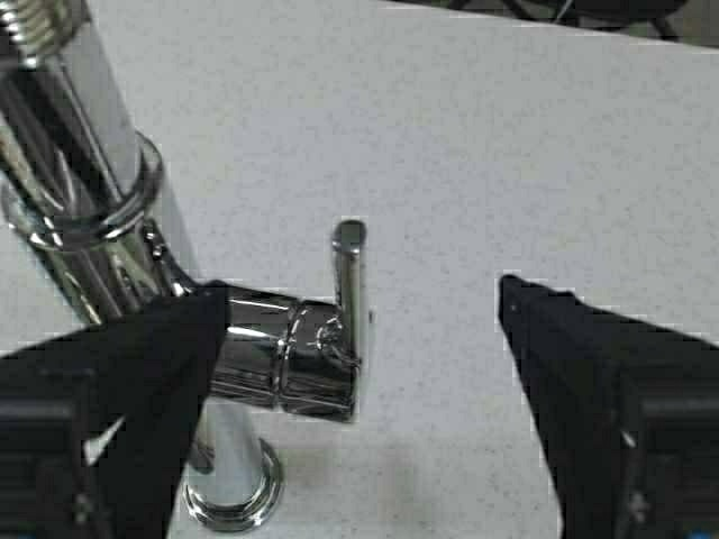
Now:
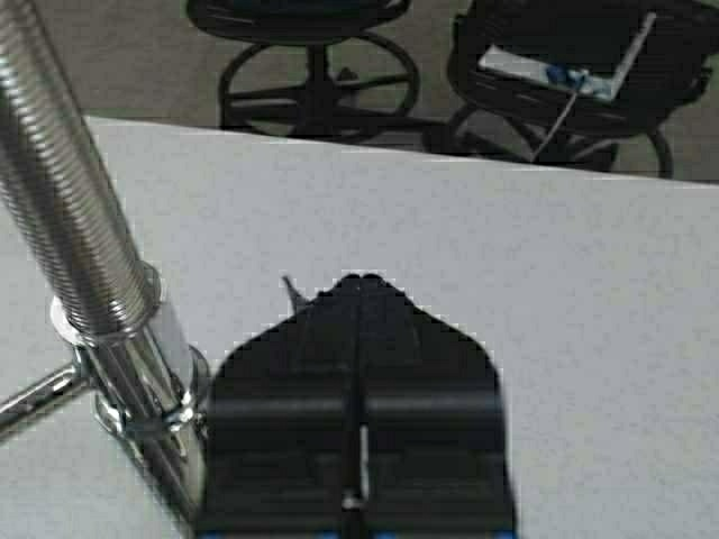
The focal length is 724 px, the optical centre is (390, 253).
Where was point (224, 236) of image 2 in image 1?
[196, 84]
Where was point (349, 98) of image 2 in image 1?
out of view
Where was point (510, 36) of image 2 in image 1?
out of view
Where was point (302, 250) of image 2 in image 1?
[285, 104]
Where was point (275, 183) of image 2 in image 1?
[256, 29]
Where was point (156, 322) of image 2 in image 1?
[72, 53]
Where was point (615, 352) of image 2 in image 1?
[632, 226]
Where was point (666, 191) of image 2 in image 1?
[693, 57]
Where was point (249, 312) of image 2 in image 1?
[224, 169]
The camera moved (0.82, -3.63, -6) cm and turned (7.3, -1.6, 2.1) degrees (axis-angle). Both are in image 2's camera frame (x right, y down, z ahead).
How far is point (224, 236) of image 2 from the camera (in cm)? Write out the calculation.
In image 1: (196, 84)
Lens distortion: small
With the camera's turn undone = (196, 84) rotated by (-7.3, 1.6, -2.1) degrees = (217, 186)
Disparity in y = 186 - 236 = -50 px
Pixels from centre = 186 - 253 = -67 px
Depth = (focal length * move down - pixels from centre * move ahead) / disparity = (724 * (-3.63) - (-67) * (-6)) / (-50) = (-2628.12 - 402) / (-50) = -3030.12 / (-50) = 60.6 cm
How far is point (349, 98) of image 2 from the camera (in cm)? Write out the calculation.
In image 1: out of view, so can't triangulate
Depth by eye: about 187.6 cm
